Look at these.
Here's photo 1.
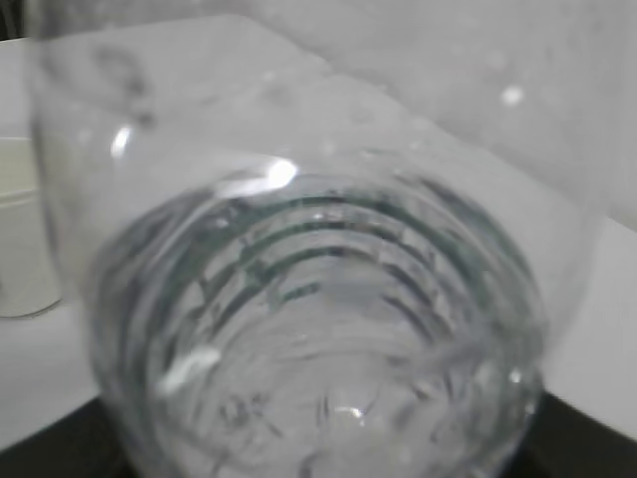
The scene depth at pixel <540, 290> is 34.9 centimeters.
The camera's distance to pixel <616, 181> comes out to 41.3 centimeters.
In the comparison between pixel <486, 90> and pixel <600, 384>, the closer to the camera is pixel <600, 384>.
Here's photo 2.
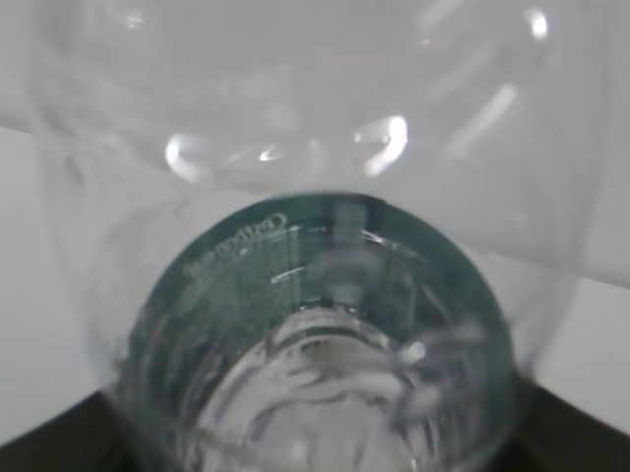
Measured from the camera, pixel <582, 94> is 37.9 centimeters away.
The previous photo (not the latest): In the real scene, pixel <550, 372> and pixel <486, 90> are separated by 27.7 centimeters, point to point.
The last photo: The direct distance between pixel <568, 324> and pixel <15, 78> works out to 56.0 centimeters.
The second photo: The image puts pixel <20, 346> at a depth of 33.7 centimeters.
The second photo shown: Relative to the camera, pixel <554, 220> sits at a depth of 45.1 centimeters.
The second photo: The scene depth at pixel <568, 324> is 42.0 centimeters.
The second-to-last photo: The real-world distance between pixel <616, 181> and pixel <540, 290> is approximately 13.9 centimeters.
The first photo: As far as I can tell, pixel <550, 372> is 29.7 centimeters from the camera.
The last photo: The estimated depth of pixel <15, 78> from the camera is 47.1 centimeters.
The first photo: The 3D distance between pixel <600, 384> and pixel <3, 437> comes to 32.8 centimeters.
